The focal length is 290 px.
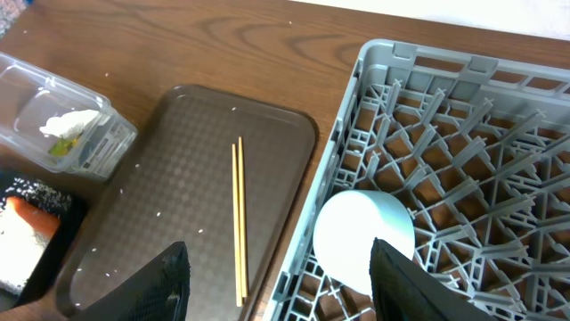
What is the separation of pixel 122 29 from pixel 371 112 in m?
0.575

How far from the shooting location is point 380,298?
0.304 ft

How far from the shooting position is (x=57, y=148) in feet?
1.748

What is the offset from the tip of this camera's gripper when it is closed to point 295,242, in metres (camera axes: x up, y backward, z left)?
(-0.055, -0.218, -0.014)

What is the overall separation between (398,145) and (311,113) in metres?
0.146

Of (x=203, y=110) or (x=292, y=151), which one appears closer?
(x=292, y=151)

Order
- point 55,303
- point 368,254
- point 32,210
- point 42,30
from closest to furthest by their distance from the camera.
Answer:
1. point 368,254
2. point 55,303
3. point 32,210
4. point 42,30

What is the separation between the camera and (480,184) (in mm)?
383

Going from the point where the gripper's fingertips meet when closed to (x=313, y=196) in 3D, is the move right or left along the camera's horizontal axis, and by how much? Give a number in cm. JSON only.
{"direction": "right", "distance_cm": 3.5}

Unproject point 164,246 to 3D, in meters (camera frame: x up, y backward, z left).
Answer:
(-0.134, -0.439, 0.180)

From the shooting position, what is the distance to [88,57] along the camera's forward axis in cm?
62.7

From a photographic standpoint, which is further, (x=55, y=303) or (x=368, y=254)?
(x=55, y=303)

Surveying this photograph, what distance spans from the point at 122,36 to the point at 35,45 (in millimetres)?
233

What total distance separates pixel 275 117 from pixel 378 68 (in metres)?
0.176

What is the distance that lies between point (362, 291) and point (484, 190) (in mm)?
222

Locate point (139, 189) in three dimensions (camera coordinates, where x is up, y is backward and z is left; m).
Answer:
(-0.051, -0.482, 0.239)

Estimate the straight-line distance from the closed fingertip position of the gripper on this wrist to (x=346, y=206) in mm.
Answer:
238

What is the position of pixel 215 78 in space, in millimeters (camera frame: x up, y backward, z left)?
(152, -544, 126)

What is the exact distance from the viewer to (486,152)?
39.0 centimetres

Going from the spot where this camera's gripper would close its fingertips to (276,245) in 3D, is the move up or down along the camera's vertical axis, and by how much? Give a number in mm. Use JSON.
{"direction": "down", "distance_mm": 87}

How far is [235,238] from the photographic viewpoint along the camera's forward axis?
42.3 centimetres

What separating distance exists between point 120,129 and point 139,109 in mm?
84

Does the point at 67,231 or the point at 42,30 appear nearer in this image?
the point at 67,231

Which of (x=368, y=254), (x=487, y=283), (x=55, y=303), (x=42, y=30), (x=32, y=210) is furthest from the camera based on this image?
(x=42, y=30)

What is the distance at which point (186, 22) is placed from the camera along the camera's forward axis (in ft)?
2.012

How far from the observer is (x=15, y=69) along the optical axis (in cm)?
55.7

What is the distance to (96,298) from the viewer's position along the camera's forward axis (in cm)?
42.9
